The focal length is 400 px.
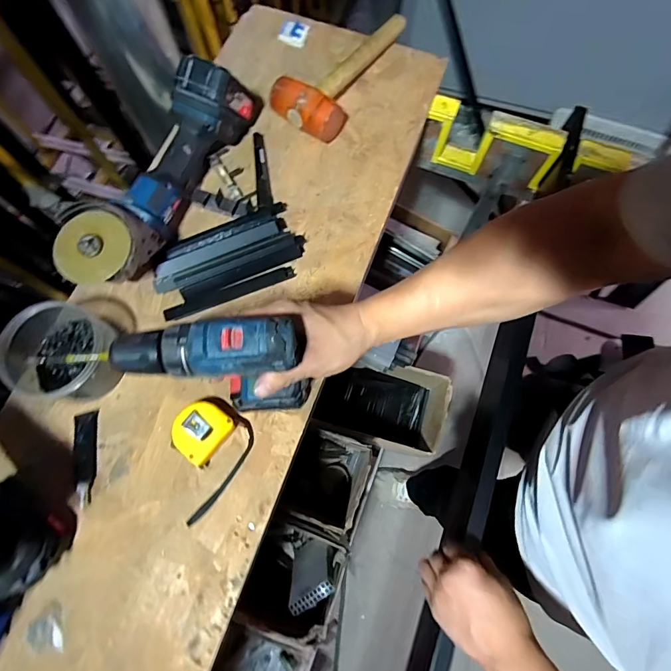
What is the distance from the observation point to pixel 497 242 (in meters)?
0.355

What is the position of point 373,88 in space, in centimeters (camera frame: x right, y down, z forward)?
(6.4, -41.5, 67.8)

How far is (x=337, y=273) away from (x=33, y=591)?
0.527 meters

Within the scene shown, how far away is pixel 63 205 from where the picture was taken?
2.280ft

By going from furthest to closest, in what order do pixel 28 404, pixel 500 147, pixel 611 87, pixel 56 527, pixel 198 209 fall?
pixel 611 87 → pixel 500 147 → pixel 198 209 → pixel 28 404 → pixel 56 527

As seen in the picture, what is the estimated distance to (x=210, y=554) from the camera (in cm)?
47.2

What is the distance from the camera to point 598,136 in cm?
152.5

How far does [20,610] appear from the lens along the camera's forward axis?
0.453 meters

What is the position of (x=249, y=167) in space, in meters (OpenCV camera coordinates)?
(-0.134, -0.263, 0.630)

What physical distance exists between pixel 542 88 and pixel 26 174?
1.628 m

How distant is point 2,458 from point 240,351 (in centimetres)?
40.9

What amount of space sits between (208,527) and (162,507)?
2.42 inches

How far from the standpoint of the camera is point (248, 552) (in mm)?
475

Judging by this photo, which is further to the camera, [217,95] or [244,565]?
[217,95]

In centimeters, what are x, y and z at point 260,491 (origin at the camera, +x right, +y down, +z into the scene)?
(-9.2, 19.0, 49.2)

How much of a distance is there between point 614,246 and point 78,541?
0.628 m

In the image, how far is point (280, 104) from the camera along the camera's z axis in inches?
24.42

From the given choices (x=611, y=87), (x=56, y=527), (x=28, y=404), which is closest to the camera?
(x=56, y=527)

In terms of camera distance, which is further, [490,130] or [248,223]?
[490,130]

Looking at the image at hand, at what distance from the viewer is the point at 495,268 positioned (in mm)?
360

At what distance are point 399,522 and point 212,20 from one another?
149.7cm

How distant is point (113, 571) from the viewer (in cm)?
46.9

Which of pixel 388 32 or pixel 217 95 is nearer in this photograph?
pixel 217 95
